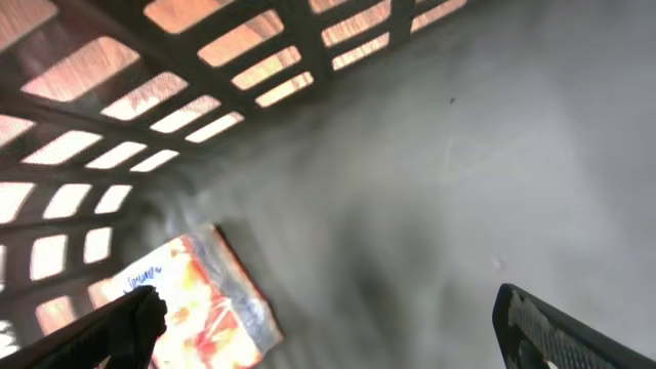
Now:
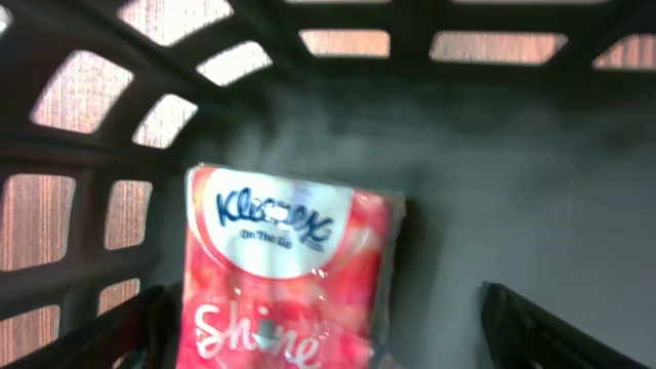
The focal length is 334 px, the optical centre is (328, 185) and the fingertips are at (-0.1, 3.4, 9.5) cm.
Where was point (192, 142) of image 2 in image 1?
[120, 245]
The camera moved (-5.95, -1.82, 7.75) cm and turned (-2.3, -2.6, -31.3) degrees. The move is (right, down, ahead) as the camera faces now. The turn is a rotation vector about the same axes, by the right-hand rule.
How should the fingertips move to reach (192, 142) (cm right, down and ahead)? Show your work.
Match in image 1: (120, 245)
Lens distortion: too large to triangulate
Depth by eye ≈ 10.1 cm
Right of the camera = (x − centre x) × depth / focal length = (192 − 328) × 10.1 / 334 = -4.1 cm
Down from the camera = (y − centre y) × depth / focal length = (142 − 185) × 10.1 / 334 = -1.3 cm
Offset = (right, down, depth) − fingertips = (-4.1, -1.3, 10.1) − (-0.1, 3.4, 9.5) = (-4.0, -4.7, 0.6) cm
Between the fingers? no
